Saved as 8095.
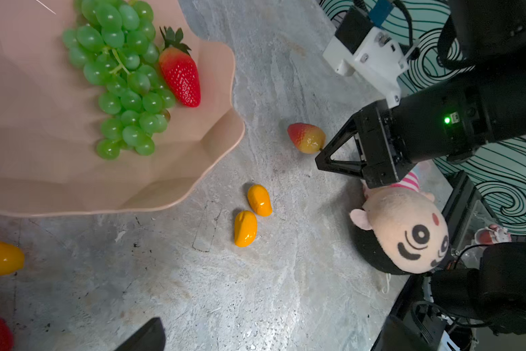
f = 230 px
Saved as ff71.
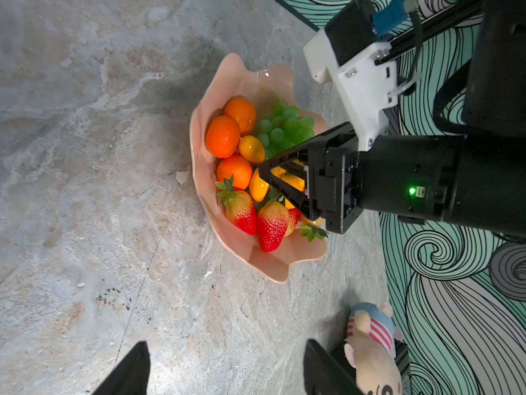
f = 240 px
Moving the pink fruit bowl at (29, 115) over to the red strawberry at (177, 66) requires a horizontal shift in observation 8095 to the right.
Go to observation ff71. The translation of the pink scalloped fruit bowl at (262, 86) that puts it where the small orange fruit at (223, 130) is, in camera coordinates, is 5.0 cm to the left, 7.1 cm down and 5.7 cm back.
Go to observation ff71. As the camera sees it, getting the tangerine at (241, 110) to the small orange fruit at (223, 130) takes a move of 2.0 cm to the left, 2.9 cm down and 2.4 cm back.
